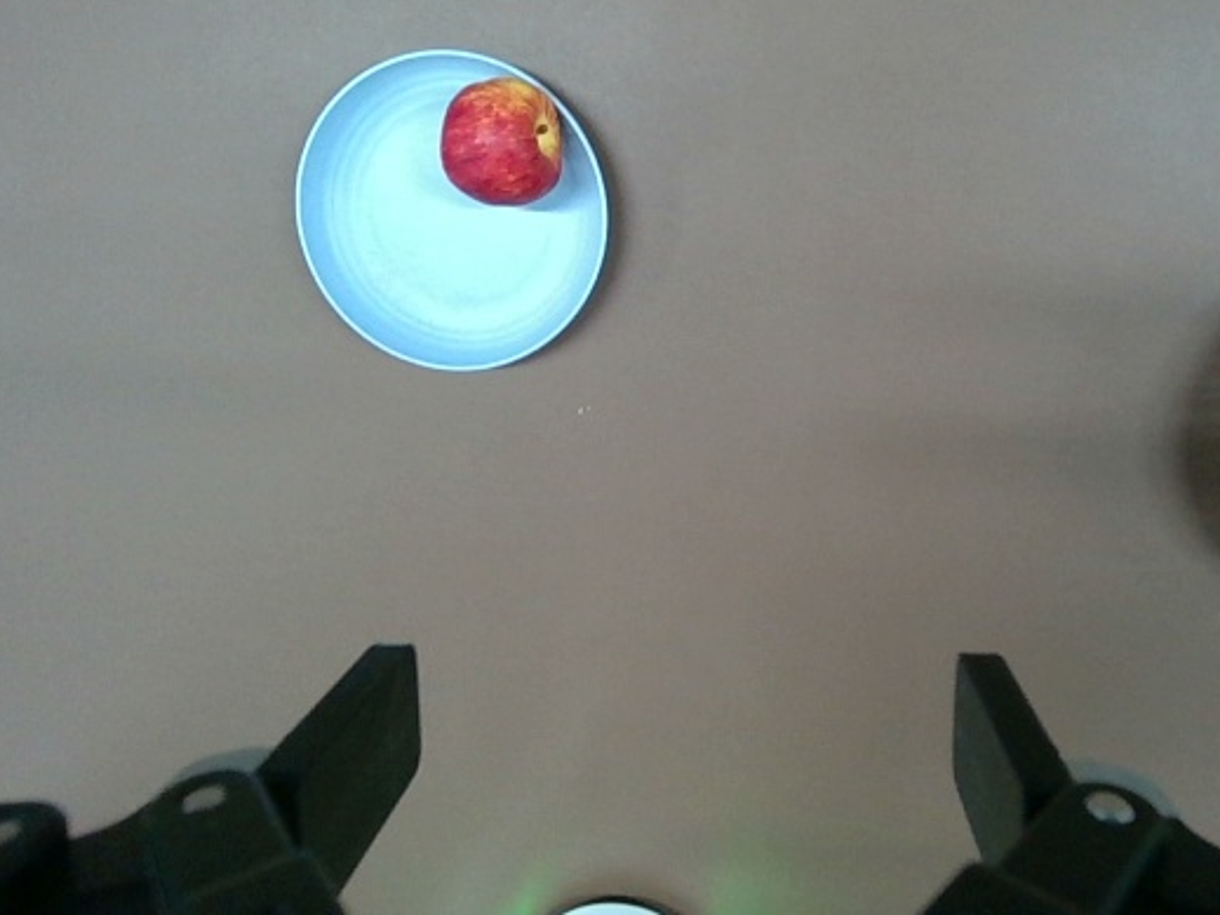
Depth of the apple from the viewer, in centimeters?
50.8 centimeters
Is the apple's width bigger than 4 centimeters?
Yes
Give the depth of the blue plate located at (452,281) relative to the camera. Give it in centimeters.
59.8 centimeters
